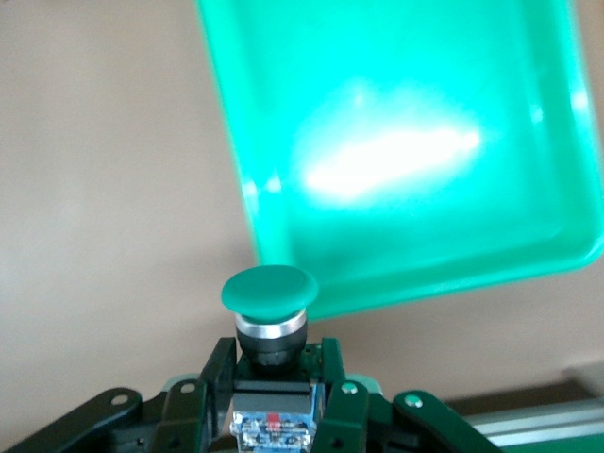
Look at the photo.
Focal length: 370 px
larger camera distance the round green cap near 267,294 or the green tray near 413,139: The green tray.
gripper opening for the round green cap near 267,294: 4cm.
